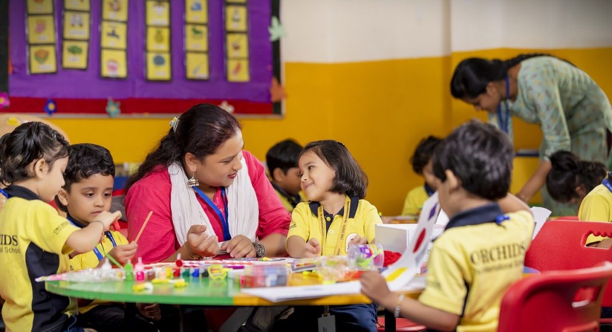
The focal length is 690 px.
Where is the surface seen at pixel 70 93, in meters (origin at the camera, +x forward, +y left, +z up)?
(5.56, 1.90, 0.59)

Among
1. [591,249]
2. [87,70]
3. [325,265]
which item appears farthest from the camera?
[87,70]

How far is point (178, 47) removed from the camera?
5.88m

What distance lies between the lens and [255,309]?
7.39 ft

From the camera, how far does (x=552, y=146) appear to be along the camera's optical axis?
4500 mm

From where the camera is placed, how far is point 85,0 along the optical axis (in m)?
5.55

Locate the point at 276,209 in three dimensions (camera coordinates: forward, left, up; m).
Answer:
(3.05, 0.13, -0.19)

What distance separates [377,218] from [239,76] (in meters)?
3.68

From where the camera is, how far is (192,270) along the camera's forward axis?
199 centimetres

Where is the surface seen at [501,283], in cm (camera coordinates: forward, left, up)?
(165, -47, -28)

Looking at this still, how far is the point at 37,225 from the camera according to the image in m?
2.08

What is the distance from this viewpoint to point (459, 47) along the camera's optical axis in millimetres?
5758

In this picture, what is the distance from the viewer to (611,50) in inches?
212

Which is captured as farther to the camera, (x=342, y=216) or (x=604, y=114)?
(x=604, y=114)

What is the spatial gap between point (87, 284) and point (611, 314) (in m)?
2.02

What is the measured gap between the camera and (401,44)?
20.3 feet

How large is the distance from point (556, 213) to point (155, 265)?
3331 millimetres

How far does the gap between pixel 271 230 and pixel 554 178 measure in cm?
211

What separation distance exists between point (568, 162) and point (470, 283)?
294cm

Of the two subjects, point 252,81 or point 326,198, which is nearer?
point 326,198

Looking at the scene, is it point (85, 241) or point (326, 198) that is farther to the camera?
point (326, 198)

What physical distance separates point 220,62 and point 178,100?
51 cm

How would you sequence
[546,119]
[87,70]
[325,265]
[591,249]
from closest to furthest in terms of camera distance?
1. [325,265]
2. [591,249]
3. [546,119]
4. [87,70]
